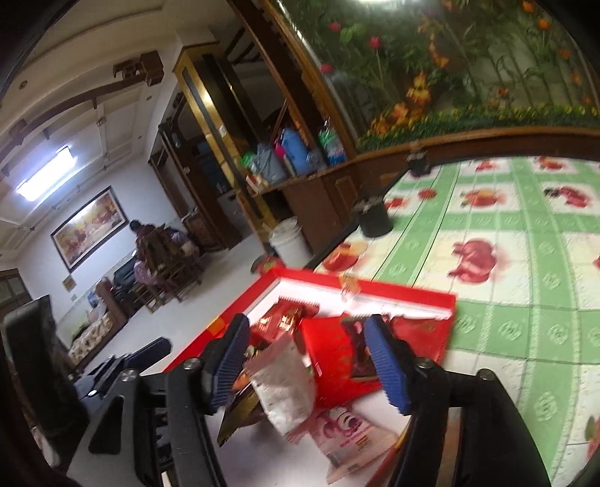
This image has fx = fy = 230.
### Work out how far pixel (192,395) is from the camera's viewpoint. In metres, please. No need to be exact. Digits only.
0.06

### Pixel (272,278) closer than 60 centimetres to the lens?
Yes.

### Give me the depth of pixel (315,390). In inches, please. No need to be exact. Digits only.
6

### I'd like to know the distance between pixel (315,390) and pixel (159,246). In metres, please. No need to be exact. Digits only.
3.04

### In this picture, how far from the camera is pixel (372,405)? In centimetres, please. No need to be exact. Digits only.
15

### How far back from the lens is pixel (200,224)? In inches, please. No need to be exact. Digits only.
149

